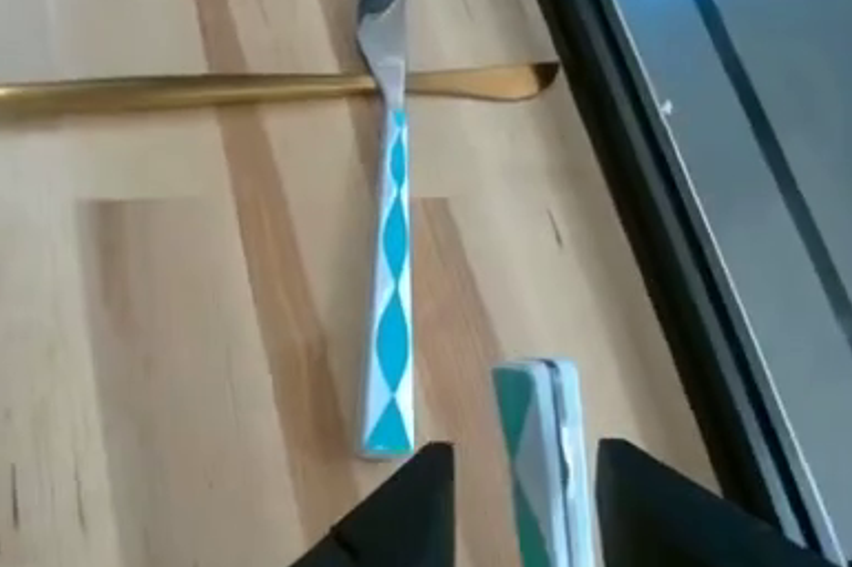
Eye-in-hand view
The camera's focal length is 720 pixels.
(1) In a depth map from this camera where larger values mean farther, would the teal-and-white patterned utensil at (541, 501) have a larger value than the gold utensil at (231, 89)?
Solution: no
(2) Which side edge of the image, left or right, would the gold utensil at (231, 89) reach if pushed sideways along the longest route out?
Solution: right
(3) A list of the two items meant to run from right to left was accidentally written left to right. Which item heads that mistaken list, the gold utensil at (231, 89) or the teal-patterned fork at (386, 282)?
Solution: the gold utensil
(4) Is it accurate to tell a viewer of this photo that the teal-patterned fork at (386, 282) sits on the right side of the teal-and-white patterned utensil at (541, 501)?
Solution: no
